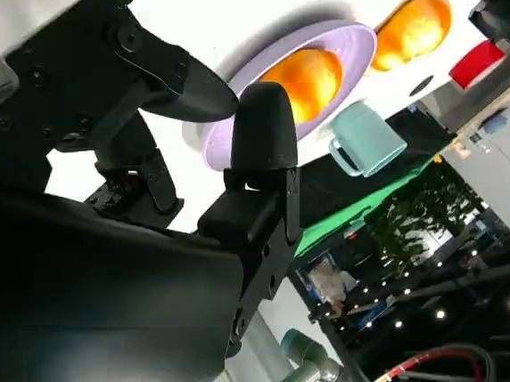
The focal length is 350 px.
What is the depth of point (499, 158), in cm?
236.2
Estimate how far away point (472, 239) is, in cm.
413.9
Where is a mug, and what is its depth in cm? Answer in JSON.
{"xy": [367, 139], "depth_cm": 50.1}
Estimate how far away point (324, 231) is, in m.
1.063
